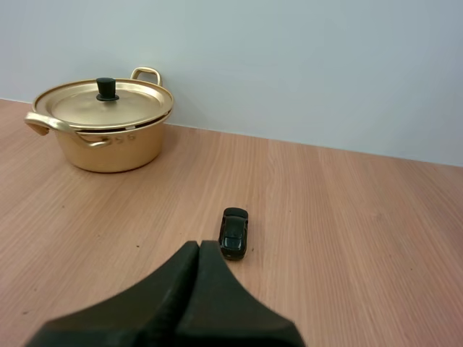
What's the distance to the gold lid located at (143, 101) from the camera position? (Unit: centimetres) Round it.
38 centimetres
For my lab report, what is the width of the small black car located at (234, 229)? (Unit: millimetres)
26 millimetres
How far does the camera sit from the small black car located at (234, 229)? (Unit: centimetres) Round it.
27 centimetres
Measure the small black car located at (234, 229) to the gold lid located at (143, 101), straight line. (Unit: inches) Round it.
9 inches
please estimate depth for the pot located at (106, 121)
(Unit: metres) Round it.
0.32 metres
